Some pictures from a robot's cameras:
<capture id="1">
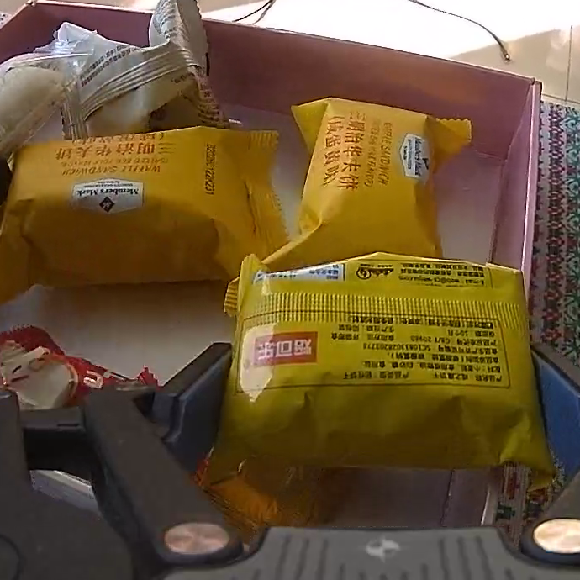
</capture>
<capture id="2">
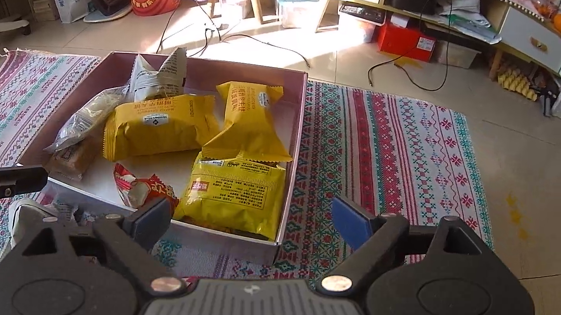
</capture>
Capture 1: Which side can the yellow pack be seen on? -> right
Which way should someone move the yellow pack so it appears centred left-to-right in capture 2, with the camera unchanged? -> right
